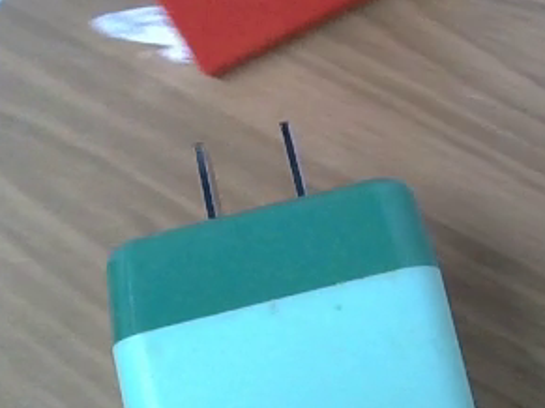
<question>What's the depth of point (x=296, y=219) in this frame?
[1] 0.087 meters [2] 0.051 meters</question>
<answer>1</answer>
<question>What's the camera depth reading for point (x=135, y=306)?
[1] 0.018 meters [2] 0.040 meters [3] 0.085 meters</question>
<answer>3</answer>
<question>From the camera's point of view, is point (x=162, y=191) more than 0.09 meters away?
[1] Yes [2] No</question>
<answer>1</answer>
